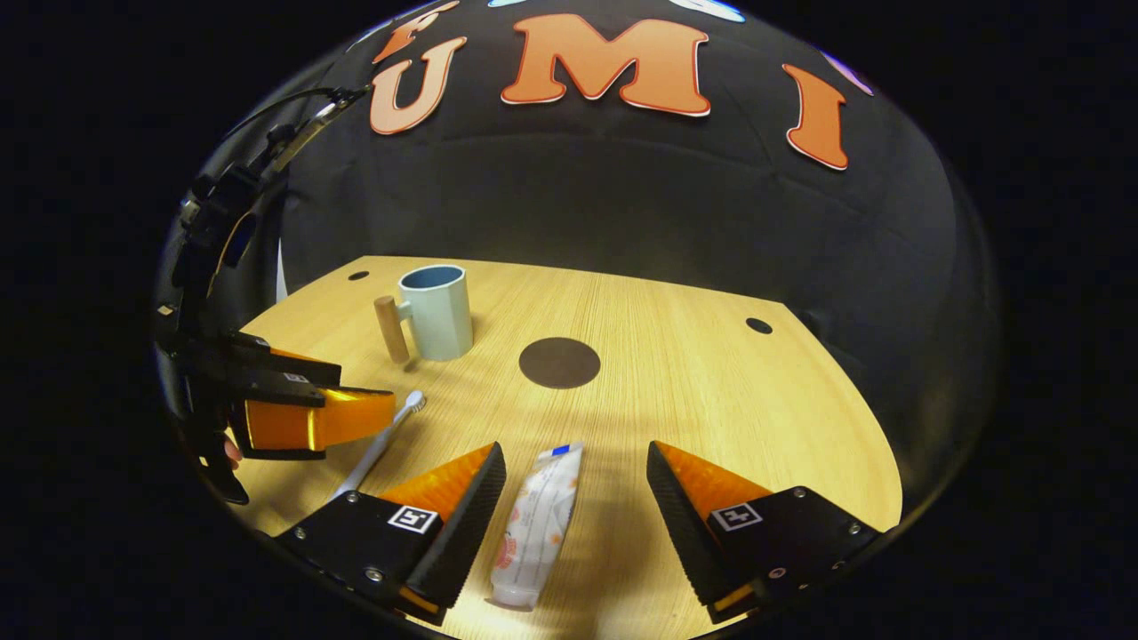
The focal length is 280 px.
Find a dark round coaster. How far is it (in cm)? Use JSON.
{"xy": [558, 362], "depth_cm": 30.1}
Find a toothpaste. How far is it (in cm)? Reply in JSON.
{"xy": [533, 524], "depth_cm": 13.0}
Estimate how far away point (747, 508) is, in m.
0.06
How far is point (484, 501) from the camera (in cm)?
9.9
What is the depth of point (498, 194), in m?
0.44
